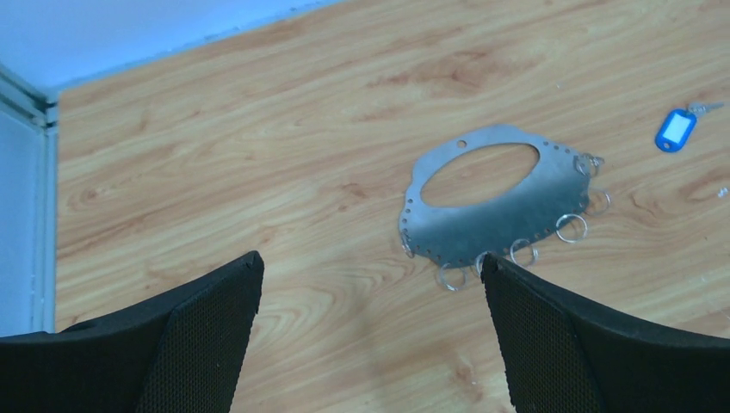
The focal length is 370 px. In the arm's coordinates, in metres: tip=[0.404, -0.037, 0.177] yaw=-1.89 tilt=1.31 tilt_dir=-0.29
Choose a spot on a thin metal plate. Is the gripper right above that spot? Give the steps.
Thin metal plate: pixel (449, 232)
Where the gripper would land: (396, 319)
Offset right in the picture ≈ 0.046 m
Offset up in the picture ≈ 0.071 m
Picture right, in the arm's axes = (cos(yaw), sin(yaw)) = (cos(-1.89), sin(-1.89)) = (-0.314, -0.949)
Picture up, in the arm's axes = (-sin(yaw), cos(yaw)) = (0.949, -0.314)
Move = offset right × picture right + offset up × picture up = 0.046 × (-0.314, -0.949) + 0.071 × (0.949, -0.314) = (0.053, -0.066) m
Goal = tip + move = (0.404, -0.037) + (0.053, -0.066) = (0.457, -0.103) m
Length of the move = √(0.053² + (-0.066)²) = 0.085 m
Lined up (within 0.02 m)? 0.085 ≥ 0.02, so no
